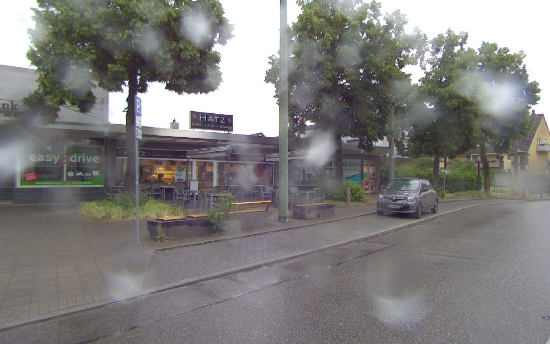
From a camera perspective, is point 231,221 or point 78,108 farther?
point 78,108

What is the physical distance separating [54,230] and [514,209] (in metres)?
11.6

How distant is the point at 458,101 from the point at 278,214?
17.2 metres

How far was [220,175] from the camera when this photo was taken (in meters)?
25.5

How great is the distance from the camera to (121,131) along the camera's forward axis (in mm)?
17505

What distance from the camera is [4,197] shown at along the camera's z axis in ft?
55.4

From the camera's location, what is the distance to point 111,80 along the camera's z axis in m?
11.1

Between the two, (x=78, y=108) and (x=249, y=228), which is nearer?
(x=249, y=228)

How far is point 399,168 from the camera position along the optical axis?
112 ft

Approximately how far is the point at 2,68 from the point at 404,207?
61.7ft

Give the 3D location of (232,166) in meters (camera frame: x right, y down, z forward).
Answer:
(-3.66, -0.47, 29.16)

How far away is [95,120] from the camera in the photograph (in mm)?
17554

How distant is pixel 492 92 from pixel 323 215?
17409 millimetres

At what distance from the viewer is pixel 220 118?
823 inches

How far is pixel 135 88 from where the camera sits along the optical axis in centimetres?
1548

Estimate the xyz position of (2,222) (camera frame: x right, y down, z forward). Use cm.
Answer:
(-818, 145, 998)

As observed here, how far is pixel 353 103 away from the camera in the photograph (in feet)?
63.7

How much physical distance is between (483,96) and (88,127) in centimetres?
2406

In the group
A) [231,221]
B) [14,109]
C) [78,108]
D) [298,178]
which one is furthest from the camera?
[298,178]

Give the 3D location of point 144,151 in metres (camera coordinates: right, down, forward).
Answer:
(-7.52, -1.13, 19.40)

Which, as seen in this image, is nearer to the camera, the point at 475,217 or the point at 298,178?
the point at 475,217

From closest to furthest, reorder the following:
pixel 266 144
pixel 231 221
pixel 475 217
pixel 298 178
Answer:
1. pixel 231 221
2. pixel 475 217
3. pixel 266 144
4. pixel 298 178

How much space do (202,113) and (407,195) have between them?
39.9 ft
